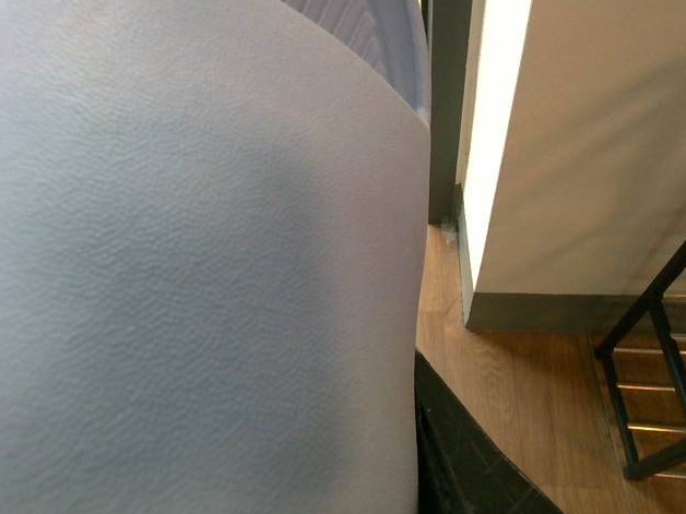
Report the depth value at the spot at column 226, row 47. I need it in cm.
Somewhere near 6.3 cm.
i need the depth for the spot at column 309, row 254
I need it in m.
Estimated at 0.064 m.
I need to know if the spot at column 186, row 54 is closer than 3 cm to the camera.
nope
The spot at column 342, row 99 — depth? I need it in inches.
About 2.7 in.
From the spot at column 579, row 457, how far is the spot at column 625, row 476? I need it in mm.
~57 mm
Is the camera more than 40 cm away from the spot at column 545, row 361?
yep
